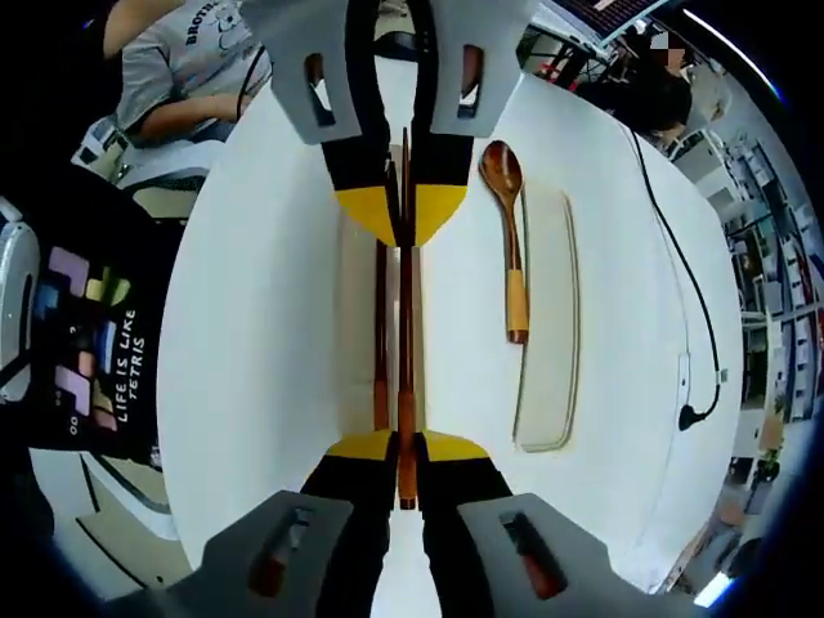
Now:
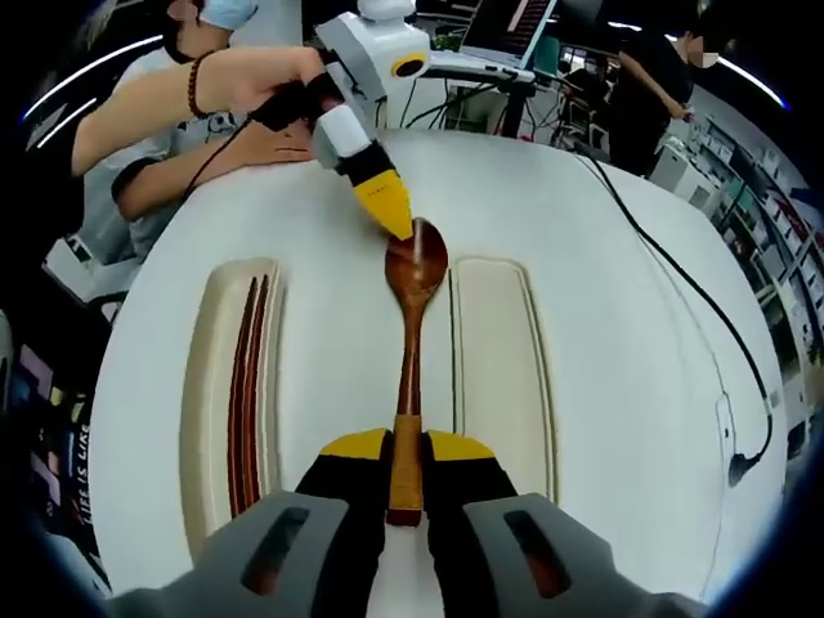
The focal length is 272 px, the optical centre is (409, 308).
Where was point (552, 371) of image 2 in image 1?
[578, 273]
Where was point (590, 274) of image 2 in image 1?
[610, 221]
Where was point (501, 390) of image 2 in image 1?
[548, 274]
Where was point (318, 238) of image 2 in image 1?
hidden
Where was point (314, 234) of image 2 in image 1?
hidden
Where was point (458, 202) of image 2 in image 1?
[529, 138]
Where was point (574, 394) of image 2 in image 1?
[588, 293]
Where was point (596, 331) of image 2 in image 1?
[607, 259]
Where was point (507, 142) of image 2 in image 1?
[566, 94]
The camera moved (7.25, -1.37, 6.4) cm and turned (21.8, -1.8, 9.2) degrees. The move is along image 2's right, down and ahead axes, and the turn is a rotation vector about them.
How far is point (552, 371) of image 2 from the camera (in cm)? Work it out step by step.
In image 1: (578, 273)
Lens distortion: too large to triangulate
Depth by eye ≈ 14.0 cm
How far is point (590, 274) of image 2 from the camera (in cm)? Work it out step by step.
In image 1: (610, 221)
Lens distortion: too large to triangulate
Depth by eye ≈ 18.5 cm
